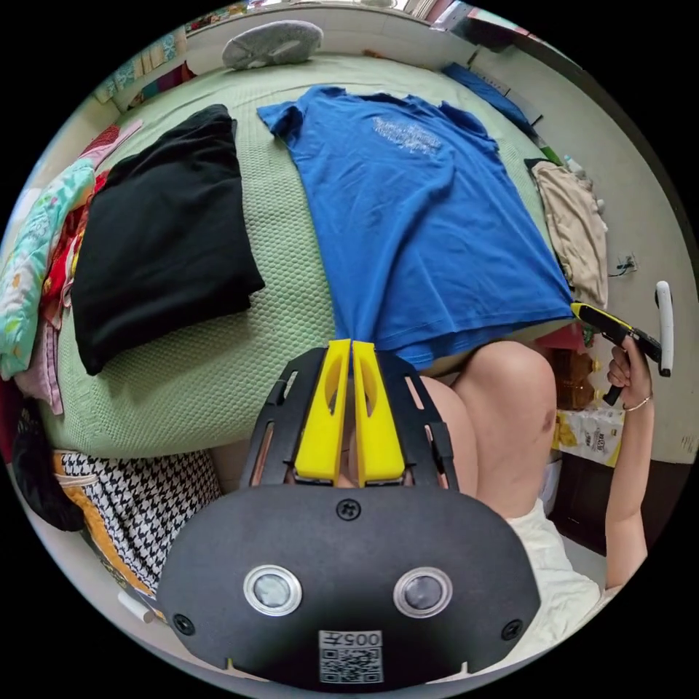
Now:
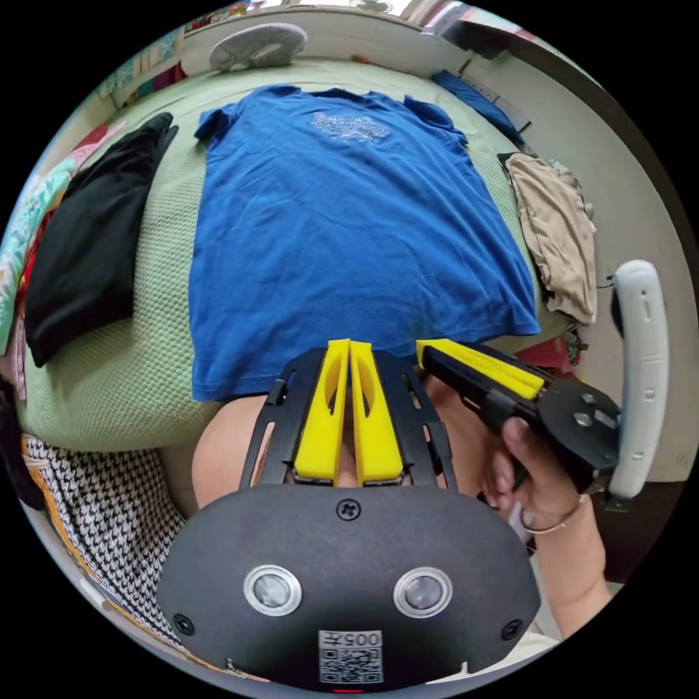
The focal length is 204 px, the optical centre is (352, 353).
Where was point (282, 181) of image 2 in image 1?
[375, 186]
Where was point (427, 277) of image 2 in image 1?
[492, 274]
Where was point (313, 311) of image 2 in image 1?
[427, 300]
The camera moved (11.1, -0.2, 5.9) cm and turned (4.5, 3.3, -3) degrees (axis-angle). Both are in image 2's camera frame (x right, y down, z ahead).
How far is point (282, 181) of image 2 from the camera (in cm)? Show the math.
Same point in image 1: (375, 186)
Lens distortion: too large to triangulate
Depth ≈ 17.6 cm
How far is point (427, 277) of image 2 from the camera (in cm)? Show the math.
Same point in image 1: (492, 274)
Lens distortion: too large to triangulate
Depth ≈ 20.0 cm
